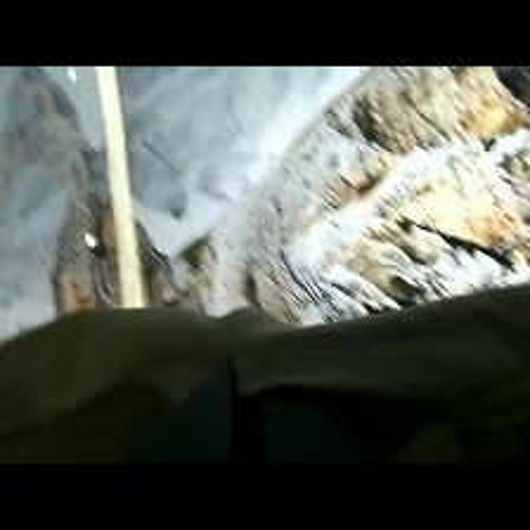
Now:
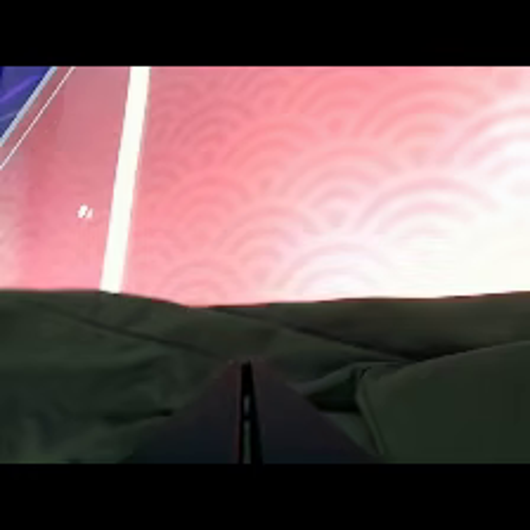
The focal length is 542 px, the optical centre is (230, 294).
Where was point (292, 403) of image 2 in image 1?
on the gripper
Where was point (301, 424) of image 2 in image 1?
on the gripper
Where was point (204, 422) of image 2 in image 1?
on the gripper
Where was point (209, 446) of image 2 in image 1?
on the gripper
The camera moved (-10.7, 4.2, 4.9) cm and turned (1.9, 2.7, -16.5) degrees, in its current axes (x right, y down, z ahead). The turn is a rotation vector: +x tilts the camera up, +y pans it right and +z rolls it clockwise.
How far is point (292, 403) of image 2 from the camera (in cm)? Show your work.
Match in image 1: it moves with the camera, so can't triangulate
Depth ~ 15.1 cm
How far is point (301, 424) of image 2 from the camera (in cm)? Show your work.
Match in image 1: it moves with the camera, so can't triangulate
Depth ~ 13.8 cm
